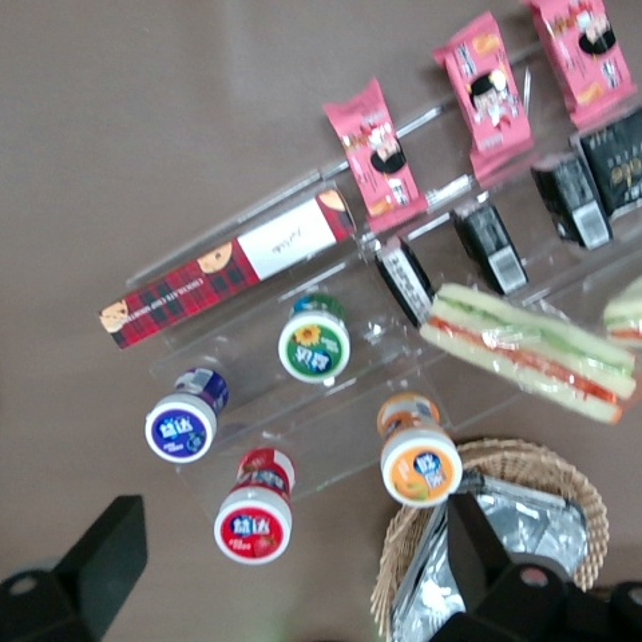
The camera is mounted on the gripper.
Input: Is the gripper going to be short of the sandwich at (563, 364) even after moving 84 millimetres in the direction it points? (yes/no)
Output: Yes
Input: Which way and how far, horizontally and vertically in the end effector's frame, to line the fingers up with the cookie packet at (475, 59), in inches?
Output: You'd move 5.0 inches to the right and 9.3 inches up.
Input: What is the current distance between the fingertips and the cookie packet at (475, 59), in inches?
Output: 16.2 inches in a straight line.
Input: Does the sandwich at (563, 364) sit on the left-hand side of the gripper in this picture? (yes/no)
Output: No
